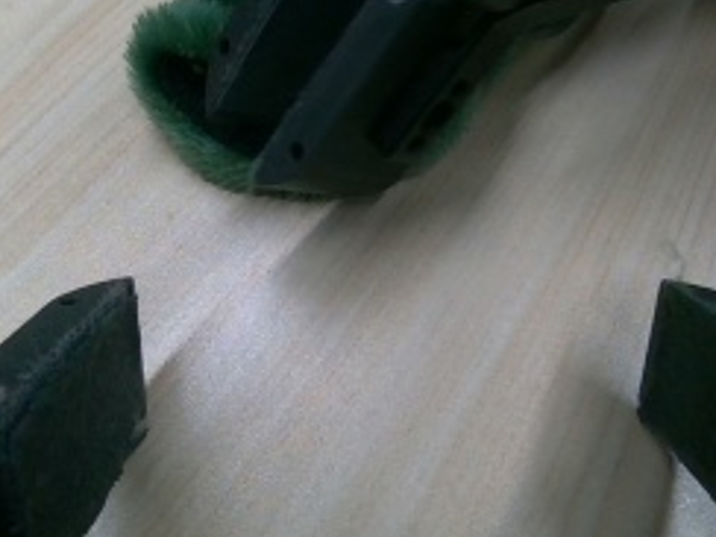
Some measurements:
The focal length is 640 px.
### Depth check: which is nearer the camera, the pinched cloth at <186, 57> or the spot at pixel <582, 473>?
spot at pixel <582, 473>

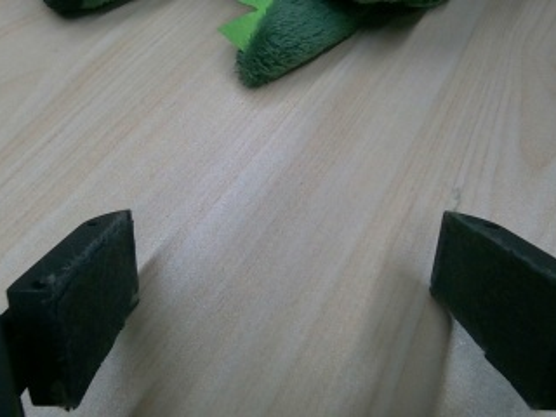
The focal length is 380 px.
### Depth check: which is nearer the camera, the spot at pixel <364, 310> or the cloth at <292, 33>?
spot at pixel <364, 310>

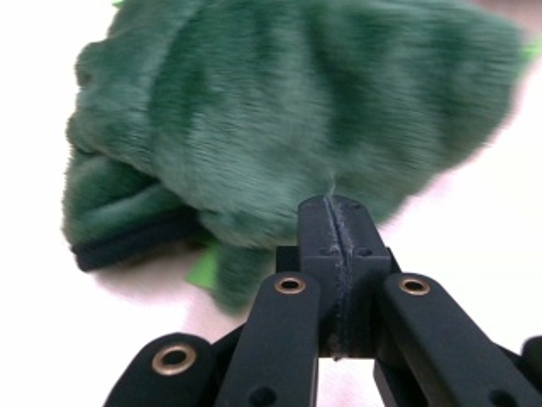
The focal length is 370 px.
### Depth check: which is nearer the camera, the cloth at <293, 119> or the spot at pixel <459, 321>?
spot at pixel <459, 321>

